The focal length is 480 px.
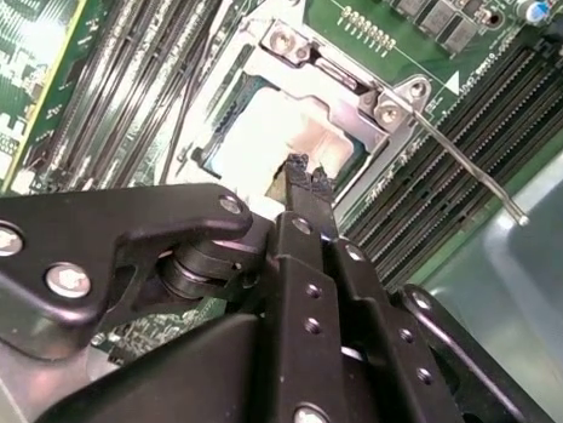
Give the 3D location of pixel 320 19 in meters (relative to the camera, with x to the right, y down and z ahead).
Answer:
(0.013, -0.065, 0.165)

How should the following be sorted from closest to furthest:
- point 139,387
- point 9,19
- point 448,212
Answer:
point 139,387
point 9,19
point 448,212

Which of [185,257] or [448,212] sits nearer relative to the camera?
[185,257]

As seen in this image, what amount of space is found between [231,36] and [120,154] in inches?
2.43

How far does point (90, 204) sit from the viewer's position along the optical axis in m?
0.087

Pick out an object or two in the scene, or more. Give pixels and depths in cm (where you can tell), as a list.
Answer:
- thin wire lever (467,163)
- cpu cover (383,102): 17.4 cm

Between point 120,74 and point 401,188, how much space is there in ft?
0.379

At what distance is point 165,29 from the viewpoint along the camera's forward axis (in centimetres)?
16.3

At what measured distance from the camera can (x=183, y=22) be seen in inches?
6.40

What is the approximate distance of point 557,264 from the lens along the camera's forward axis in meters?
0.171

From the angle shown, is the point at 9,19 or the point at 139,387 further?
the point at 9,19

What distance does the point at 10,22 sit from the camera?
16.3 centimetres

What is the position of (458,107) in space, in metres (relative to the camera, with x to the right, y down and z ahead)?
(0.065, -0.038, 0.181)

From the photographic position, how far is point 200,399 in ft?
0.216

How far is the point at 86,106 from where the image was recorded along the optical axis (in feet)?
0.570

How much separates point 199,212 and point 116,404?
5.1 centimetres

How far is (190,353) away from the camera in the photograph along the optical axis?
73 mm

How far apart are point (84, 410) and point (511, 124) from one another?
17.6 centimetres
